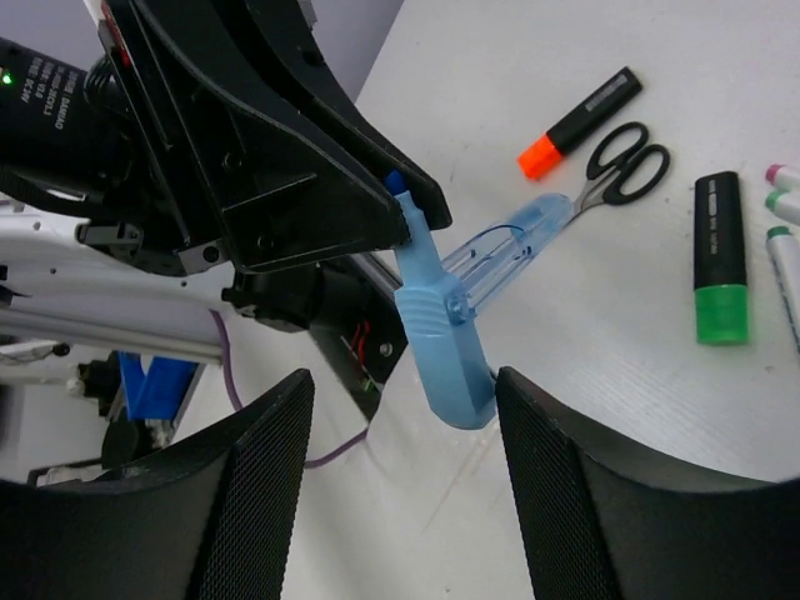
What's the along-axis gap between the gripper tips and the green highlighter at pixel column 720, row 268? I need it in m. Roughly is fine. 0.12 m
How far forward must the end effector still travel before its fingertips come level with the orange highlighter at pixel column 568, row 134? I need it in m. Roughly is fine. 0.26 m
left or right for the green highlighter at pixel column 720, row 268 Right
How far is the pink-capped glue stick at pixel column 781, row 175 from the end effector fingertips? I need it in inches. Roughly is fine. 10 in
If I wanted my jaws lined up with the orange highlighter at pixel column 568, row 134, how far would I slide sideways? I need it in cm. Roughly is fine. 12 cm to the right
